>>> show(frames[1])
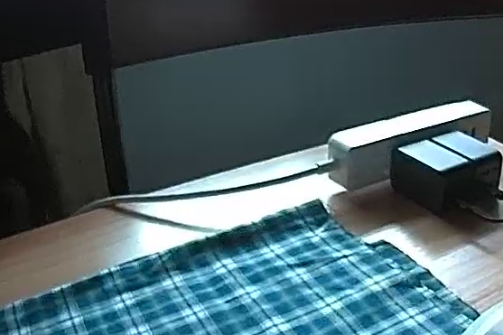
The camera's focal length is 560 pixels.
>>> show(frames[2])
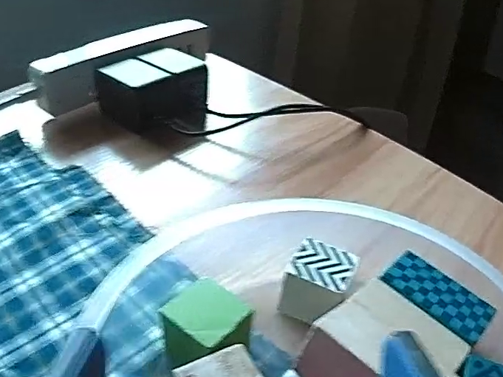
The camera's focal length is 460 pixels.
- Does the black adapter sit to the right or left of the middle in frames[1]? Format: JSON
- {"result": "right"}
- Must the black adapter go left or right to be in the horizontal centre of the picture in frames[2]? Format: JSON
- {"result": "right"}
